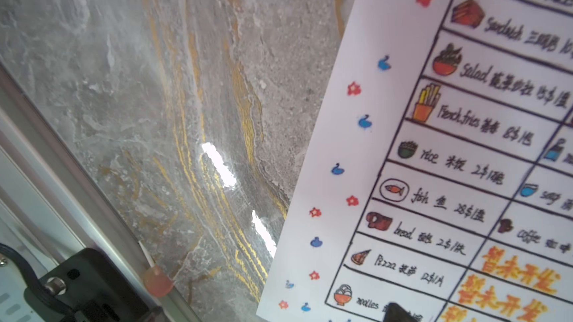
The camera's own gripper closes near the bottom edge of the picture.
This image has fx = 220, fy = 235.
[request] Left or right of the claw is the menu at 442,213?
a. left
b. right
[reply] b. right
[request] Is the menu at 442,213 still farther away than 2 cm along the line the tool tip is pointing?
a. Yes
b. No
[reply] a. Yes
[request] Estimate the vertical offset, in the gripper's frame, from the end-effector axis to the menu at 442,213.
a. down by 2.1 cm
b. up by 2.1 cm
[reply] b. up by 2.1 cm
